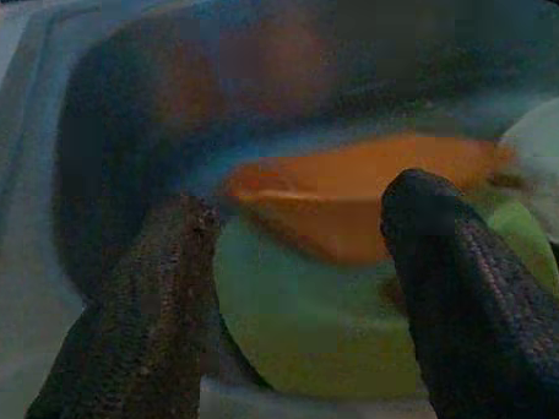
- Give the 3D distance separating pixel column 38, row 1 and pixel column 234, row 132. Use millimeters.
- 197 mm
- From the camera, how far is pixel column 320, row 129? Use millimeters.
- 460 mm
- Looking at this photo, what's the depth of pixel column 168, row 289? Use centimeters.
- 6.9 cm
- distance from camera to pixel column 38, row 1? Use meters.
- 0.396 m
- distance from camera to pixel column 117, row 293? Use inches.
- 2.7 in
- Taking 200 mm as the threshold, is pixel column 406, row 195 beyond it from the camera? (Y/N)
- N
